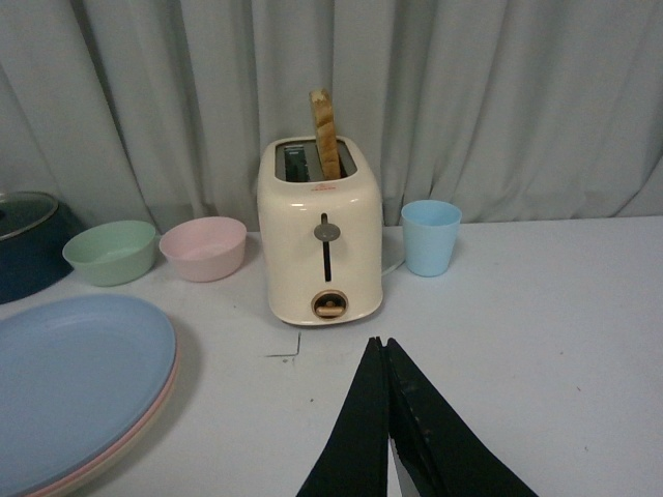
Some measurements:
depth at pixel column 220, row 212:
632 mm
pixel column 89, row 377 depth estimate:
412 mm
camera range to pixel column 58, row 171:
577 mm
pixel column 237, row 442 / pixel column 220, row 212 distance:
372 mm
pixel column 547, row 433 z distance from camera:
352 mm
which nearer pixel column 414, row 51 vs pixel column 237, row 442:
Pixel column 237, row 442
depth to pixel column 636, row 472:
321 mm
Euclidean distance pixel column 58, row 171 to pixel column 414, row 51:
514 mm
